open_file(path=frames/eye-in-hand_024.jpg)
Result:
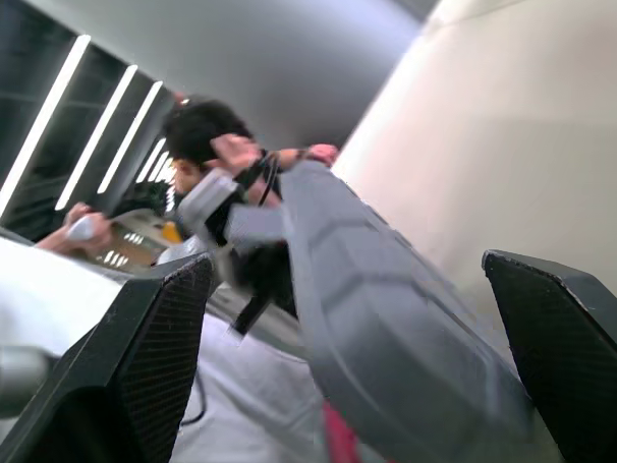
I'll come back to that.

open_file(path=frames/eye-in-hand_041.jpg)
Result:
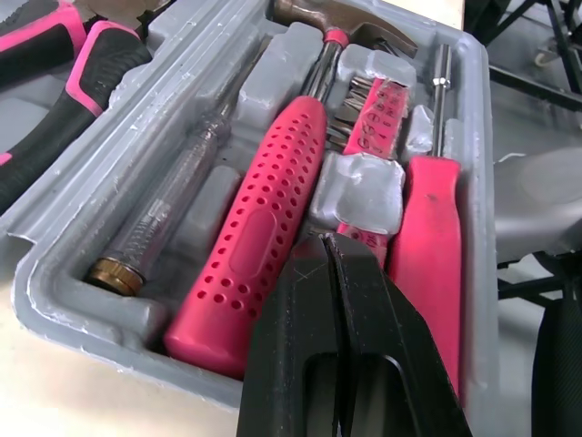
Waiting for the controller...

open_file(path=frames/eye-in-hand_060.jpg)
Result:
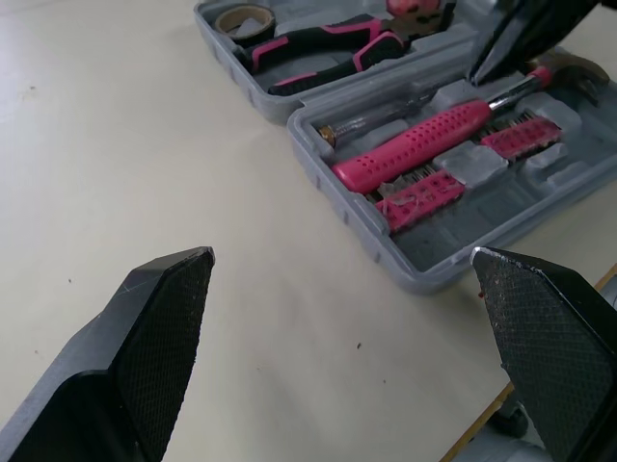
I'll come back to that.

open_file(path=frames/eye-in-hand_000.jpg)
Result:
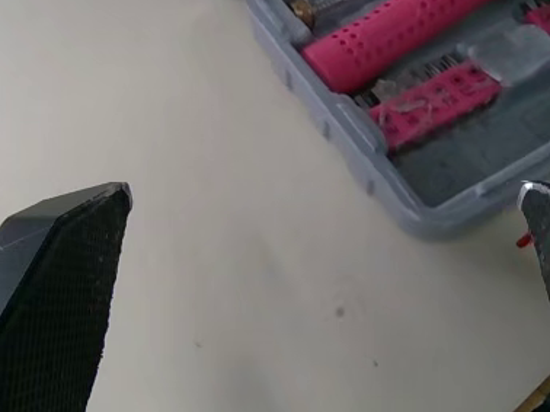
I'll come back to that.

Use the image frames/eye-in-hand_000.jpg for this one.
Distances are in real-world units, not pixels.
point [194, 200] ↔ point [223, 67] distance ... 6 cm
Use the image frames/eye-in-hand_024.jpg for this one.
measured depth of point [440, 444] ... 7 cm
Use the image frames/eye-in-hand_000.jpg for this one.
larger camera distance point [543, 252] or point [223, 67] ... Point [223, 67]
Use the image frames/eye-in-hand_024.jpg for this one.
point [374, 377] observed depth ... 8 cm
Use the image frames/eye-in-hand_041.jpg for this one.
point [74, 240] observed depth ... 9 cm
